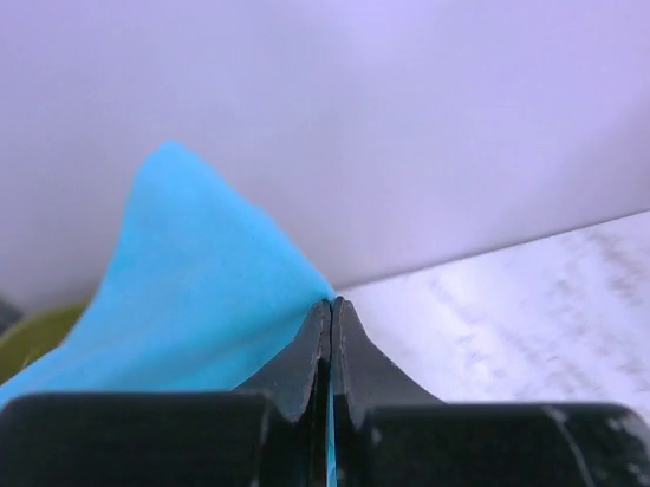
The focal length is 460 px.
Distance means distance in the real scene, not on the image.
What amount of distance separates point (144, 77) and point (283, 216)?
0.211 m

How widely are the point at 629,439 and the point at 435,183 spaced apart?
0.516 meters

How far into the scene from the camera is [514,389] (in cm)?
57.0

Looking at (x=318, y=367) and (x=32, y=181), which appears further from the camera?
(x=32, y=181)

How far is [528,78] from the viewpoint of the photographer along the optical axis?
43.2 centimetres

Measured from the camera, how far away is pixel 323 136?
0.432 meters

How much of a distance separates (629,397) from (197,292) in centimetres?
59.8

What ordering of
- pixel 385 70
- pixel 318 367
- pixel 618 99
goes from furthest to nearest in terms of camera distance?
1. pixel 618 99
2. pixel 385 70
3. pixel 318 367

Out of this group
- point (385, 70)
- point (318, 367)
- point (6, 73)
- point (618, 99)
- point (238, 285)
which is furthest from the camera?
point (618, 99)

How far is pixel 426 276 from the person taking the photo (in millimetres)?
670

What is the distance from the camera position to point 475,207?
58.8 centimetres

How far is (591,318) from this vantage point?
2.015 feet

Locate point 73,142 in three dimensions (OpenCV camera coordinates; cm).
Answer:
(-20.1, -8.1, 37.5)

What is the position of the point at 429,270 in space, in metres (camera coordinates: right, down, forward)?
(0.153, 0.039, 0.675)

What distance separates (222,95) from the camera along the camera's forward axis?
0.372 metres

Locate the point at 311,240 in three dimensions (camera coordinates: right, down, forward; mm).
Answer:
(-16, -3, 562)

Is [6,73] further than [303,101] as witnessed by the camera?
No

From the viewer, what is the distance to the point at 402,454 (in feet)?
0.101

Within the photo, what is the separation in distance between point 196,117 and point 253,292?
0.265 meters

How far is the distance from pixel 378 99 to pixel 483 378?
1.238ft

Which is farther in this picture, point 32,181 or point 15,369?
point 15,369

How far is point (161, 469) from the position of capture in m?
0.031

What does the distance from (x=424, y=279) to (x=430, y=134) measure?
263mm
